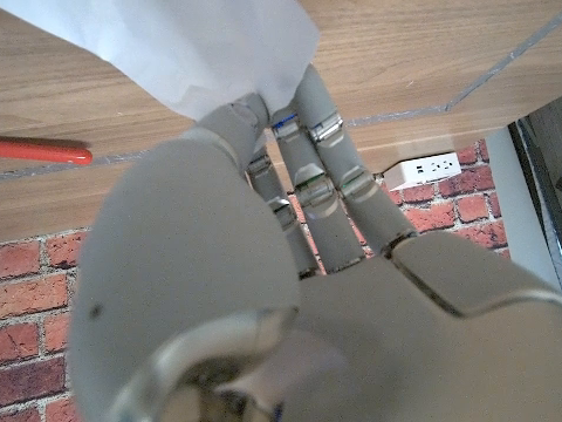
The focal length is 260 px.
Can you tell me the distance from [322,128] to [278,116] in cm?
2.2

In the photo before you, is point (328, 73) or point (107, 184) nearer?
point (328, 73)

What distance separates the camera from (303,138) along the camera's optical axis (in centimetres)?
12.0

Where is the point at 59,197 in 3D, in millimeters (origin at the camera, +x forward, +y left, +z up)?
(352, 304, 17)

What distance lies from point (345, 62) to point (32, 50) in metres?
0.220

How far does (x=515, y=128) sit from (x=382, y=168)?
1657mm

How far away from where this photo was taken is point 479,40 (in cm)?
24.5

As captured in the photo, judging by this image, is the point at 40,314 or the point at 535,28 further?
the point at 40,314

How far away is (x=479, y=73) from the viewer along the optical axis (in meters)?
0.300

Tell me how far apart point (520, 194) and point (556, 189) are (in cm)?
15.2

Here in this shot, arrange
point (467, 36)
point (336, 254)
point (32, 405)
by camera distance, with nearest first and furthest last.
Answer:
point (336, 254)
point (467, 36)
point (32, 405)

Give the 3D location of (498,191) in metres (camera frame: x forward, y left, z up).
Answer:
(1.586, -1.299, 0.105)

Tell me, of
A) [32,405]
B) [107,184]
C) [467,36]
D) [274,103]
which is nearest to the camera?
[274,103]

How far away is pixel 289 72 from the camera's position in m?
0.125

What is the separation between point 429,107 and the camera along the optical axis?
0.353 metres

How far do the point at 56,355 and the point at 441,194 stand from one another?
0.913 m

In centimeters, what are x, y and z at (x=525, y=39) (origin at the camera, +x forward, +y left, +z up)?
(26.0, -23.5, 15.2)

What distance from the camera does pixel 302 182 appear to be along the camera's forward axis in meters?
0.115

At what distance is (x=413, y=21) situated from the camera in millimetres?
205

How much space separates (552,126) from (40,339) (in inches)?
90.20

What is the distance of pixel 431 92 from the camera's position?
31.6cm

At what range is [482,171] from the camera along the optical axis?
0.718 metres

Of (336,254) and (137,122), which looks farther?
(137,122)
